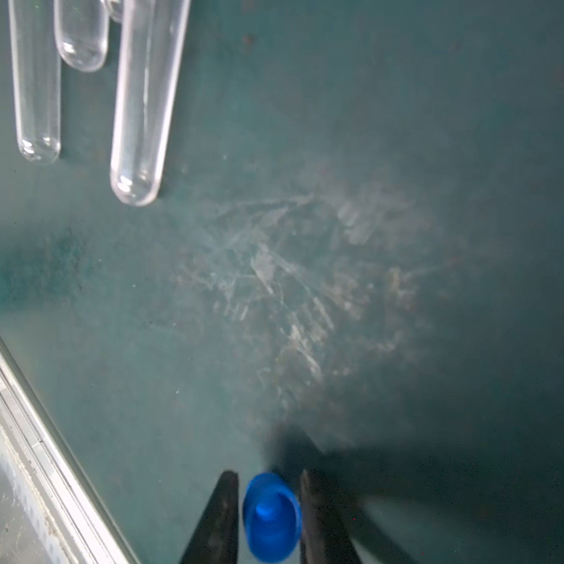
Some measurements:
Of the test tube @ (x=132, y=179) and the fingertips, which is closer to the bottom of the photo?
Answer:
The fingertips
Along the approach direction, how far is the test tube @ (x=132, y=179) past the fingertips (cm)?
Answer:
4.9cm
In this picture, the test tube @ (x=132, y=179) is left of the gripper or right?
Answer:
Left
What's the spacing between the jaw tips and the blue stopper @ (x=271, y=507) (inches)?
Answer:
0.3in
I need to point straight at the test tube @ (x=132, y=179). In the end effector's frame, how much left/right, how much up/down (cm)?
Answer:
4.2cm to the left / 7.1cm up
